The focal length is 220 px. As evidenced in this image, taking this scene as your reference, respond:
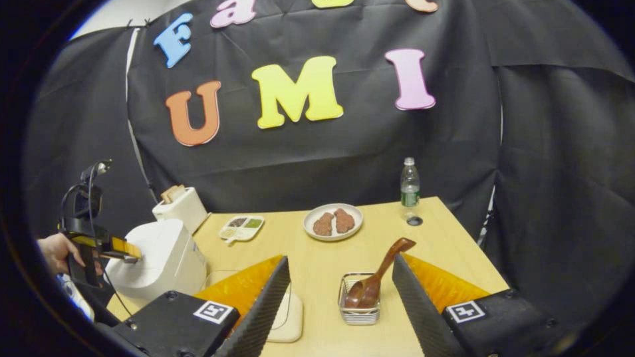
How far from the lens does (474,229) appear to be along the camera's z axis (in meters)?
0.893

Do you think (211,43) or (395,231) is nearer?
(395,231)

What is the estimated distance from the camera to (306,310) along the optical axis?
37.7 cm

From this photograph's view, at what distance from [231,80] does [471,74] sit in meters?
1.087

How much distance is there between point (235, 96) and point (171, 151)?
0.442 m

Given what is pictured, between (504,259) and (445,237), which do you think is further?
(504,259)

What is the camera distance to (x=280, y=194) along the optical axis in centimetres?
92.7

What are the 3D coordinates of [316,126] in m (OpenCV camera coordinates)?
(-0.008, -0.237, 0.843)

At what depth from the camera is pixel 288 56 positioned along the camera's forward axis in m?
0.770

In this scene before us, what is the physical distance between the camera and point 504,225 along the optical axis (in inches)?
28.13

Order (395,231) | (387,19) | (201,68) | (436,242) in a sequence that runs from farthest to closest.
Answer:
(201,68), (387,19), (395,231), (436,242)

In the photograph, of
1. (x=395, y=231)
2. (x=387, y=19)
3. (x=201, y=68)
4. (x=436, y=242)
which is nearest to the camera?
(x=436, y=242)

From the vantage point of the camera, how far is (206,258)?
58.8cm

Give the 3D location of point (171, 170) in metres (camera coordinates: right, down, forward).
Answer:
(-0.741, -0.041, 0.889)

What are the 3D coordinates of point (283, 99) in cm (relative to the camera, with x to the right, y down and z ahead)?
(-14.7, -37.0, 82.7)

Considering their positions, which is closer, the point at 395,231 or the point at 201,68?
the point at 395,231

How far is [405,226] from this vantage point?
611 mm

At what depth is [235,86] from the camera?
2.631 ft

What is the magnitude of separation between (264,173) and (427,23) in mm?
1109

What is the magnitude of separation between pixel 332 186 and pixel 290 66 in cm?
61.2

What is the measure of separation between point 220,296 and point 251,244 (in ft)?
2.027

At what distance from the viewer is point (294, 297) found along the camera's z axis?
0.401 m

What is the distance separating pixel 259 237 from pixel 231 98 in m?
0.657
